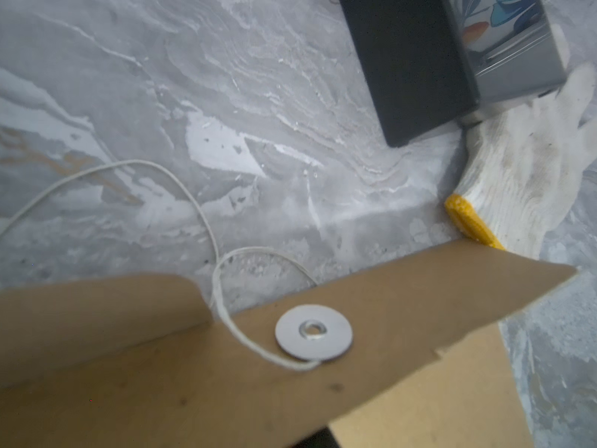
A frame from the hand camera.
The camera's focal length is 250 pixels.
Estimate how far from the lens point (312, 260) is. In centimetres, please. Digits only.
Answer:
11.4
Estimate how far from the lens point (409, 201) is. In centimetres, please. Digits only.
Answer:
14.1
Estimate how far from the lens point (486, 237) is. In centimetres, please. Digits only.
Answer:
15.0
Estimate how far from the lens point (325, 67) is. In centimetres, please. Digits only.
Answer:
12.7
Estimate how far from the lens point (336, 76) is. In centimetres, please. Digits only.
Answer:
12.9
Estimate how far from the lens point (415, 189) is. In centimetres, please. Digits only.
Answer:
14.3
